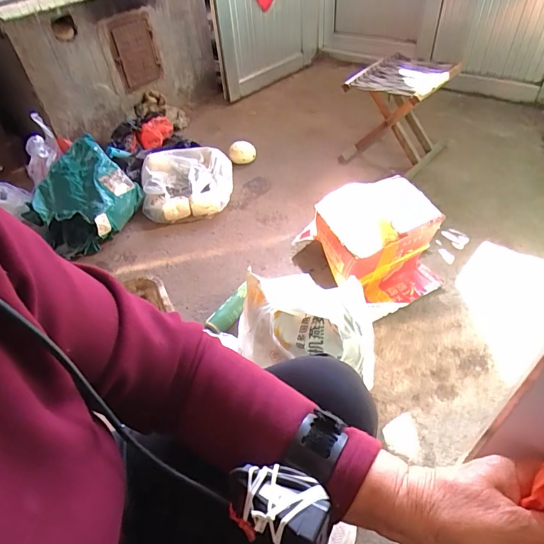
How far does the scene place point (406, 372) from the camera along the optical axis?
86.1 cm

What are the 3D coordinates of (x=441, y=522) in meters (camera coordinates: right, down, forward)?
(0.109, 0.160, 0.253)

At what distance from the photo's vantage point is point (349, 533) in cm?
61.3

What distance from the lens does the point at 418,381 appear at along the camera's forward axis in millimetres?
840

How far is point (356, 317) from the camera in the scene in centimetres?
70.6

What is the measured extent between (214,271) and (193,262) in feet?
0.27

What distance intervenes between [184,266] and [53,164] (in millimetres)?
627

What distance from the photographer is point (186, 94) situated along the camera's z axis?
192.9 centimetres

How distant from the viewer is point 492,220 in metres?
1.22

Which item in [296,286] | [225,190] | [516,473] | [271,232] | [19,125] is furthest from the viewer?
[19,125]

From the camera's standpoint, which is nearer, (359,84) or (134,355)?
(134,355)

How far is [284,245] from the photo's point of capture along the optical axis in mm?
1143

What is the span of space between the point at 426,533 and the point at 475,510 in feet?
0.12

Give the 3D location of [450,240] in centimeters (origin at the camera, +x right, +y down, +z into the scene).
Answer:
(51.6, -9.0, 114.2)

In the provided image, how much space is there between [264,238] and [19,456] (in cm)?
99.6

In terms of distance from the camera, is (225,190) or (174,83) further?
(174,83)

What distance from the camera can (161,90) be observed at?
1.85m

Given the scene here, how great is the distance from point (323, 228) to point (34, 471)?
30.07 inches

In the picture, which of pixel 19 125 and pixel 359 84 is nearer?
pixel 359 84

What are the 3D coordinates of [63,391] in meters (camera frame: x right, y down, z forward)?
(-0.132, 0.075, 0.250)

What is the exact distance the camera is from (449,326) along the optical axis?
0.93 m

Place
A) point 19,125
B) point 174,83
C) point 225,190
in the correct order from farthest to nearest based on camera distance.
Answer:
1. point 174,83
2. point 19,125
3. point 225,190

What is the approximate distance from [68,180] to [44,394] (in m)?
1.22
